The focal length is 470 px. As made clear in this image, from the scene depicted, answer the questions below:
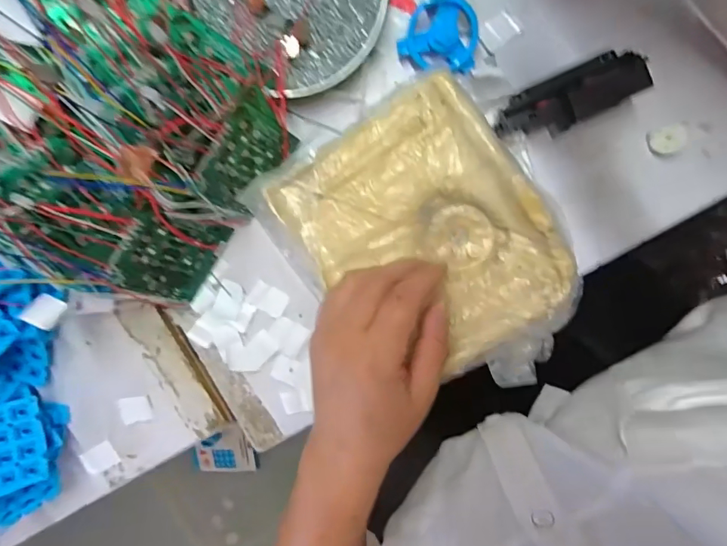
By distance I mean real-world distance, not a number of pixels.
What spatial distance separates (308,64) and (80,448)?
34.4cm

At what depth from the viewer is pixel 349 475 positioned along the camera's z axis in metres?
0.279

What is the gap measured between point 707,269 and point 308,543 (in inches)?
37.71

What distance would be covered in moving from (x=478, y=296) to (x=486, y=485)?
0.119 m

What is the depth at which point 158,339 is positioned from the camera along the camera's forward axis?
35.7 cm

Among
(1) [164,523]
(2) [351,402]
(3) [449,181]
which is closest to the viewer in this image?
(2) [351,402]

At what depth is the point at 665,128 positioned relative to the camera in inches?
12.77

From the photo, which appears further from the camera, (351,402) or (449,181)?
(449,181)

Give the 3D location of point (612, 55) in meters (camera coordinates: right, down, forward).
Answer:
(0.164, -0.143, 0.308)

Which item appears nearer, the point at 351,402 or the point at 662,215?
the point at 351,402

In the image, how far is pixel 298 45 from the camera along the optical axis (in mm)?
325

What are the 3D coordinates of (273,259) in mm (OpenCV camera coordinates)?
(-68, -10, 353)

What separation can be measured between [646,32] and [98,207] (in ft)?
1.238

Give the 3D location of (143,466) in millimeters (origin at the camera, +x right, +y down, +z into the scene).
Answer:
(-173, 152, 367)

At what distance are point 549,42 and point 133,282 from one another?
33.1 cm

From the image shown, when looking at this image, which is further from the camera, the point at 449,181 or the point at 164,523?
the point at 164,523

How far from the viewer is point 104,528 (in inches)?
36.14

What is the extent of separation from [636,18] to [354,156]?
8.39 inches

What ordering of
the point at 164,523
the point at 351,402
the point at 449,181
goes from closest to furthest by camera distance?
the point at 351,402 → the point at 449,181 → the point at 164,523

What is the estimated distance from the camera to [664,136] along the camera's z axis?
323 millimetres

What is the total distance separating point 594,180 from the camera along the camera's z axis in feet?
1.099

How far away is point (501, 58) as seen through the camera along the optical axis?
33.0 cm

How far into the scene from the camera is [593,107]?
32.6cm
